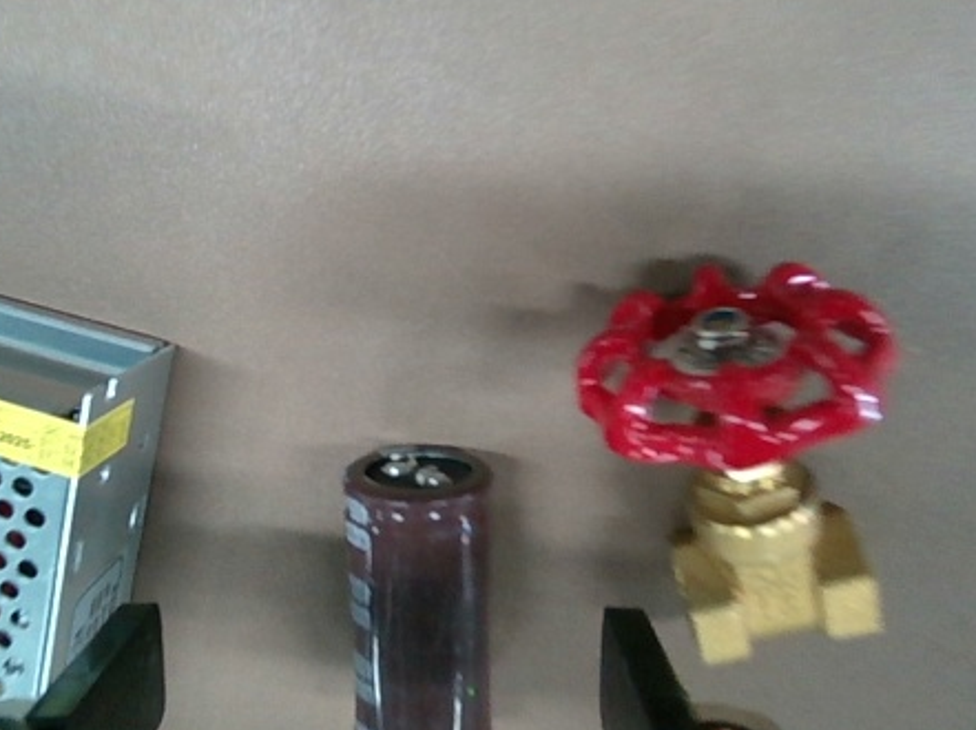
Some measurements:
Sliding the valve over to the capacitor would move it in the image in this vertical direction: down.
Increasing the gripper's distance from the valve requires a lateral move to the left.
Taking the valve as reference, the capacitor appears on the left side in the photo.
